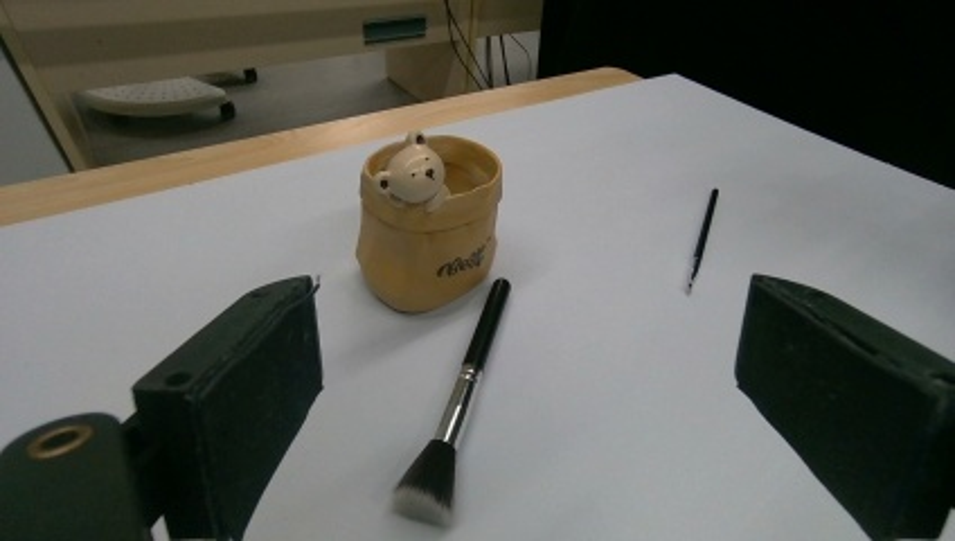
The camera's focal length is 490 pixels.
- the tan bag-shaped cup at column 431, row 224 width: 7 cm
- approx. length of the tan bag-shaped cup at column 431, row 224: 11 cm
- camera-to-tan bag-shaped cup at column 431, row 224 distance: 25 cm
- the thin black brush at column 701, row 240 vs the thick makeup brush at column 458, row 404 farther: the thin black brush
